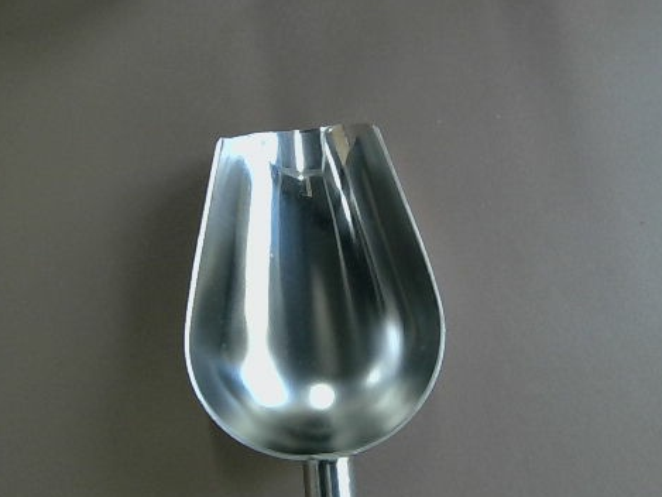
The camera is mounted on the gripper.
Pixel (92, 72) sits 31.1 centimeters from the camera.
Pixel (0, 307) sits 28.9 centimeters from the camera.
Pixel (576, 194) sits 29.4 centimeters from the camera.
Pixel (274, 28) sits 31.3 centimeters from the camera.
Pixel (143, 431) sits 27.7 centimeters from the camera.
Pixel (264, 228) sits 27.7 centimeters from the camera.
